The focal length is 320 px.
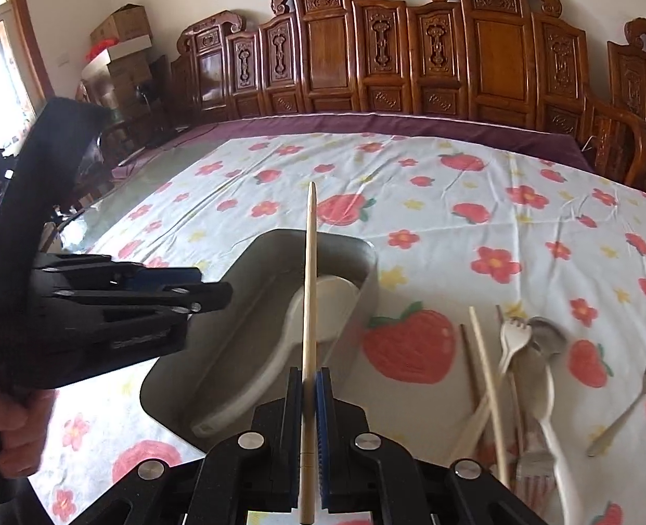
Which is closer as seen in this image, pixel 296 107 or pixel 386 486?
pixel 386 486

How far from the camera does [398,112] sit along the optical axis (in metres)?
1.17

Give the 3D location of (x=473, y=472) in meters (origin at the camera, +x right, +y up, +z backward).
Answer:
(0.036, -0.048, -0.057)

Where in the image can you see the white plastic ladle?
(336,306)

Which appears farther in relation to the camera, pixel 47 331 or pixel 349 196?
pixel 349 196

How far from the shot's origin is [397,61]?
106.3 cm

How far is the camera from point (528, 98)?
0.88 metres

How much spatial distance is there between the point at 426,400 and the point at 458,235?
20.8cm

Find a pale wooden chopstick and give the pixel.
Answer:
(310,282)

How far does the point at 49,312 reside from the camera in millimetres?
83

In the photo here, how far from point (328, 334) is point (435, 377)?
90mm

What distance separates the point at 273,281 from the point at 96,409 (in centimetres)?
23.5

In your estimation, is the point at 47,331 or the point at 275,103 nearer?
the point at 47,331

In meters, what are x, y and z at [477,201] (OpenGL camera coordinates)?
(0.211, 0.088, -0.399)

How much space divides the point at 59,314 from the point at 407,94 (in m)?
1.30

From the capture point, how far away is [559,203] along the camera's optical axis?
0.38 m

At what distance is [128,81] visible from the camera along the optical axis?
144.0 centimetres

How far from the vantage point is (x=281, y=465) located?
67 millimetres

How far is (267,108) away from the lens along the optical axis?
1432 millimetres
